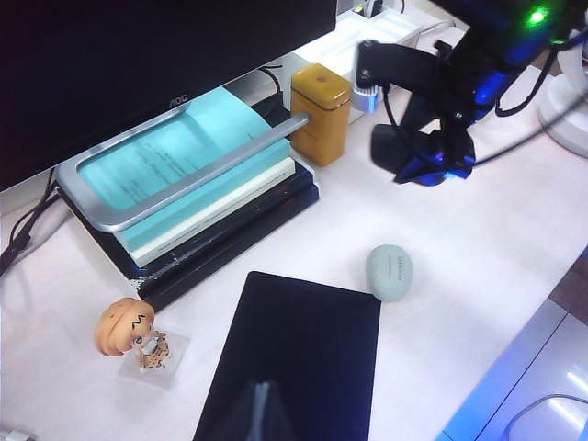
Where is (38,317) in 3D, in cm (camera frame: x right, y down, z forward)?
(-32.5, 11.8, 51.7)

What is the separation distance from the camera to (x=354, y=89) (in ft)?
1.185

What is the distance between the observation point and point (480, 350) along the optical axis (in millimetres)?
513

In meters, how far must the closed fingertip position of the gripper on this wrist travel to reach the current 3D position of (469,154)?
0.312

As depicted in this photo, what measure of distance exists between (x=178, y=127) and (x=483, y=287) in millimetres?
474

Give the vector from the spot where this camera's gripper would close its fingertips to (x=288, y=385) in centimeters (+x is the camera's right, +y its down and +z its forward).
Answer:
(-0.6, 14.9, 38.2)

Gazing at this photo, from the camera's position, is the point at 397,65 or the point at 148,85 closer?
the point at 397,65

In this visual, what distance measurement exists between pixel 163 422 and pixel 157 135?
360 mm

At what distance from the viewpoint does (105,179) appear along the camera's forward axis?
523 millimetres

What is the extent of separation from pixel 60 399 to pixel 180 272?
185mm

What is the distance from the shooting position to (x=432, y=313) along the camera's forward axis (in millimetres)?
540

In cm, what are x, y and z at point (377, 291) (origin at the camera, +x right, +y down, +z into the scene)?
(9.6, 8.9, 53.2)

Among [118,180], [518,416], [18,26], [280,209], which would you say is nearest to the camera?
[18,26]

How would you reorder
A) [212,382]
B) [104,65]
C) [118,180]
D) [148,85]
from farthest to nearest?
[118,180] → [212,382] → [148,85] → [104,65]

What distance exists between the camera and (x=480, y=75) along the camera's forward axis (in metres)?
0.336

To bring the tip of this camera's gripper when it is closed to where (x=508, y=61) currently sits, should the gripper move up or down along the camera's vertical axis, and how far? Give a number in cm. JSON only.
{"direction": "up", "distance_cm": 16.1}

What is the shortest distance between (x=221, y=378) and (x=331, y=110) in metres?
0.385

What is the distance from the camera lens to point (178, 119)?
1.952 feet

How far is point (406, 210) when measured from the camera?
64.2 cm

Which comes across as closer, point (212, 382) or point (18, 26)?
point (18, 26)

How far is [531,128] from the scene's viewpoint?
0.771m

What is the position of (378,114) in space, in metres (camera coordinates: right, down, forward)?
(0.144, -0.200, 0.779)

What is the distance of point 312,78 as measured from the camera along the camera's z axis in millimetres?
612

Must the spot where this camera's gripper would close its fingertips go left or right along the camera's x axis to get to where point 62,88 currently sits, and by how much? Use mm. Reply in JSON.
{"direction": "left", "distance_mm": 207}

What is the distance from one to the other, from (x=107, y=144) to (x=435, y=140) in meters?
0.420

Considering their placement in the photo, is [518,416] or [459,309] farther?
[518,416]

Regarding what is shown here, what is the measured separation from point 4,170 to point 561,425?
138.0 centimetres
